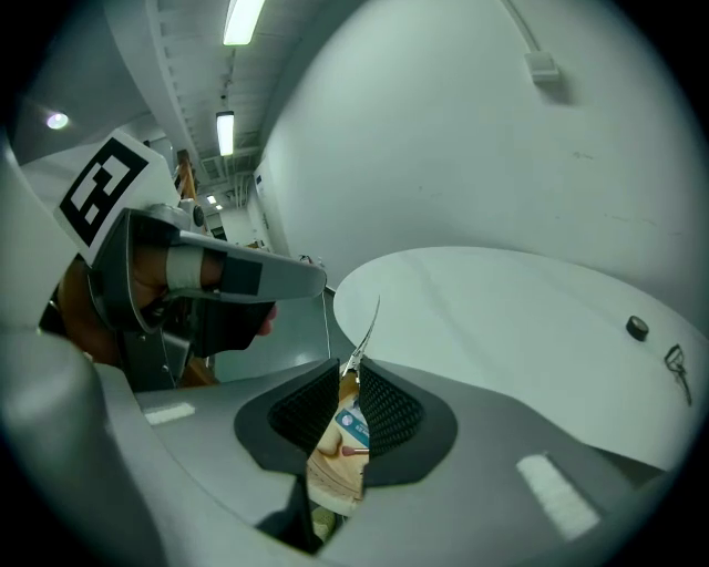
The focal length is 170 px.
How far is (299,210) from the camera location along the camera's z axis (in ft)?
5.679

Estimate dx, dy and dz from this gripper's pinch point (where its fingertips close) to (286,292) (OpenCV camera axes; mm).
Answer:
(-35, -45, -5)

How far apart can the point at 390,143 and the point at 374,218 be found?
15.57 inches

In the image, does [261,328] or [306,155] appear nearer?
[261,328]

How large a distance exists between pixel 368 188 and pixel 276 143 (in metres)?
1.747

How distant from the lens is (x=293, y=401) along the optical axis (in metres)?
0.062

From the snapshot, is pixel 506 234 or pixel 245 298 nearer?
pixel 245 298

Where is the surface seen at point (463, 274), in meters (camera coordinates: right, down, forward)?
(0.256, -0.016, 0.348)

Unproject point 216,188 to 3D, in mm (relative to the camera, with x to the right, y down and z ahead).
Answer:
(-3509, -2375, 3276)

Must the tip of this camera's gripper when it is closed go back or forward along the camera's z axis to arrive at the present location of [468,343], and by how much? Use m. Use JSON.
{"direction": "forward", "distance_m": 0.076}

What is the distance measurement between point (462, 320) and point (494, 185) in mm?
502

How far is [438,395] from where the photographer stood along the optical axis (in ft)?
0.195

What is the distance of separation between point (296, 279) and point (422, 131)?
2.503ft

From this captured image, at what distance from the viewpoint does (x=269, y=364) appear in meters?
1.135

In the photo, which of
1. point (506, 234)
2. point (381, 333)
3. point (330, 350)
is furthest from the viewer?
point (330, 350)

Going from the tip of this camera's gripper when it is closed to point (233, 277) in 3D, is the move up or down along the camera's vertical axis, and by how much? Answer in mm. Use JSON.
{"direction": "up", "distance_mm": 55}

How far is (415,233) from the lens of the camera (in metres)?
0.731

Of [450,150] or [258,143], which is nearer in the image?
[450,150]

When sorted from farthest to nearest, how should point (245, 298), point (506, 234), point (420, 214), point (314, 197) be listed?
point (314, 197)
point (420, 214)
point (506, 234)
point (245, 298)

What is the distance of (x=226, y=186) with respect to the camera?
338.7cm

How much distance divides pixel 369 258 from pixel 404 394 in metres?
1.043

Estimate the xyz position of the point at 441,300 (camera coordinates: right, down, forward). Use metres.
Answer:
(0.157, 0.035, 0.276)

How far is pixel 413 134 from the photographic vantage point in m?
0.528

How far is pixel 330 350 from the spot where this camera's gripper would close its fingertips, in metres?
1.198

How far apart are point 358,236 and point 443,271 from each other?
79.0 centimetres

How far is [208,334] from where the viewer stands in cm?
9.9

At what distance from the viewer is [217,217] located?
13.139 ft
